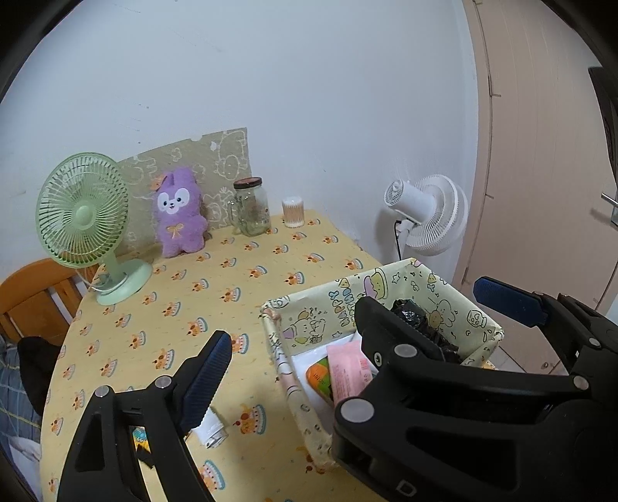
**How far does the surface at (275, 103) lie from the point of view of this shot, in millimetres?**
Approx. 538 mm

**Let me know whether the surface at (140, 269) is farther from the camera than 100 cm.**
No

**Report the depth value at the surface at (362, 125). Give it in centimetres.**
Approx. 65.8 cm

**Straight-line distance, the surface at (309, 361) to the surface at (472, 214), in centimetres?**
Approx. 118.9 cm

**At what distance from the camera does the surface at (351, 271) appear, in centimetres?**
Approx. 43.7 cm

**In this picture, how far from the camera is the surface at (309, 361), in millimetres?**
Approx. 266 mm

